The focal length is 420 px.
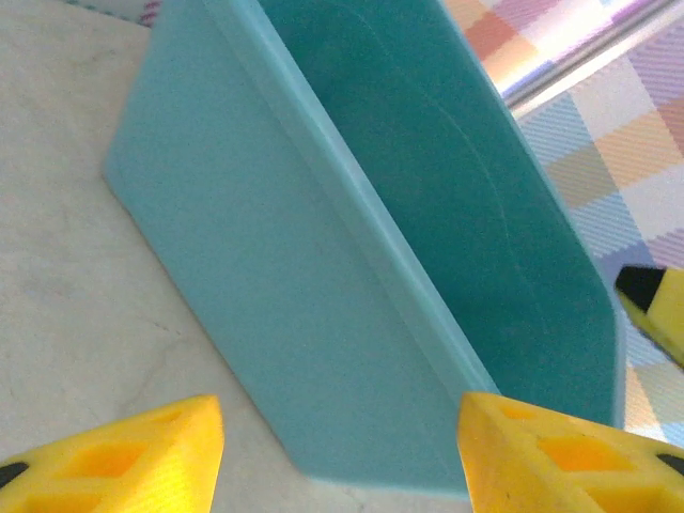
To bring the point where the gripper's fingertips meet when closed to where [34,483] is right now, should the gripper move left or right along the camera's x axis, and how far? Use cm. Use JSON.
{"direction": "left", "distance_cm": 4.3}

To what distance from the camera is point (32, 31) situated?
0.284 m

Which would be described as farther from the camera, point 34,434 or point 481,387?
point 34,434

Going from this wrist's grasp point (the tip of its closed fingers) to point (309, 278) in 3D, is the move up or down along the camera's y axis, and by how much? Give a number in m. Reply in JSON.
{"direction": "up", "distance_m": 0.026}

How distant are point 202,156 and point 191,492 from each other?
15.9cm

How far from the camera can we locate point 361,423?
8.54 inches

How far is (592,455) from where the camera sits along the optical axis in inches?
2.72

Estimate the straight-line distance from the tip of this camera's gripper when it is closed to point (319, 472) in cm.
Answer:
21.0

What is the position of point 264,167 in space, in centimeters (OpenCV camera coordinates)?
(-2.9, -3.7, 17.2)

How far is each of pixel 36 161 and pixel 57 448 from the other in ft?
0.816

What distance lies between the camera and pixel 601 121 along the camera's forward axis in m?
0.659

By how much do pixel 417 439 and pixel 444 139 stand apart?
23.1cm

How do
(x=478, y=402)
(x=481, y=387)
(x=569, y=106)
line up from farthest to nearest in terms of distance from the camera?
1. (x=569, y=106)
2. (x=481, y=387)
3. (x=478, y=402)

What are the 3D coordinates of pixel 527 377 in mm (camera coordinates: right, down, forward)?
(124, 78, 271)

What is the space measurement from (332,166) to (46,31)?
0.279m

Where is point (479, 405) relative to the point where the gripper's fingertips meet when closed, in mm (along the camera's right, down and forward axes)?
(27, -6, -12)

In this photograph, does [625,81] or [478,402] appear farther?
[625,81]

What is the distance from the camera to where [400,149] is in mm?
356

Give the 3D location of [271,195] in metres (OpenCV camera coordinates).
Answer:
(-0.027, -0.026, 0.176)

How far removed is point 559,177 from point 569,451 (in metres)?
0.740

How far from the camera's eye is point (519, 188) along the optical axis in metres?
0.306

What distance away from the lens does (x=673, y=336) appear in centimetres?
21.6

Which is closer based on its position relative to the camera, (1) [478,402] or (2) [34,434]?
(1) [478,402]

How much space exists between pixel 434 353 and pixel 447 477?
0.267 ft

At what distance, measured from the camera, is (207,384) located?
0.272m

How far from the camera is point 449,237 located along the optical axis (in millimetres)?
342

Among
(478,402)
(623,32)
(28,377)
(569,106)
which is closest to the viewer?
(478,402)
